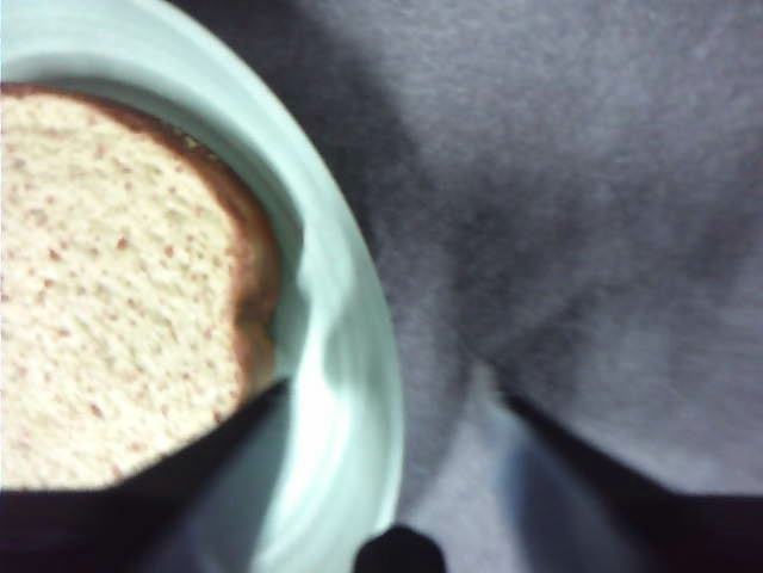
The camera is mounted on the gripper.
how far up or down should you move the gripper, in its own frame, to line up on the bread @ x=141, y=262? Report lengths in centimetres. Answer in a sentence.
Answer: Shift 3.1cm up.
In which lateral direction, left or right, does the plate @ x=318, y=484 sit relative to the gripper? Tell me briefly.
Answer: Left!
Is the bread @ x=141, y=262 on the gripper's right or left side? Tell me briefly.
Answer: Confirmed: left.
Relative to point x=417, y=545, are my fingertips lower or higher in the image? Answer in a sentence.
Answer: The fingertips are higher in the image.
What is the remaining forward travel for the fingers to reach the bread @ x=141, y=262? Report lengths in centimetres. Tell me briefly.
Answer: Close to 0.6cm.
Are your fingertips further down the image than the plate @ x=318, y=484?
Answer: No.
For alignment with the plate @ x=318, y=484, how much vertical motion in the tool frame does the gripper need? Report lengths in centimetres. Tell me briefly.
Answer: About 3.0cm down.
